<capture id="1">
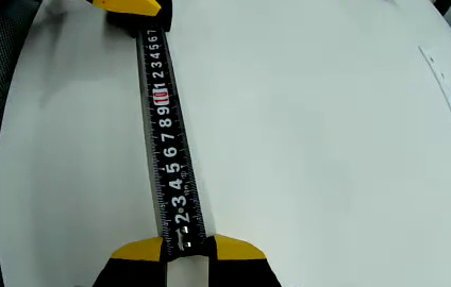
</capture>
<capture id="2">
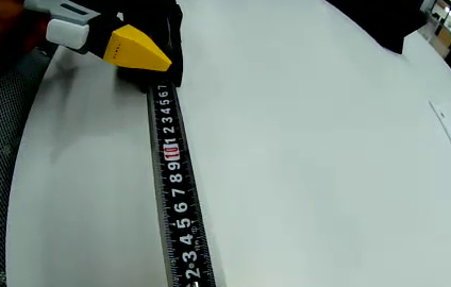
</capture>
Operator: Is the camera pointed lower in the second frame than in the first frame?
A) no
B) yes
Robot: A
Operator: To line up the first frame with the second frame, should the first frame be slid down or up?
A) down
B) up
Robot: A
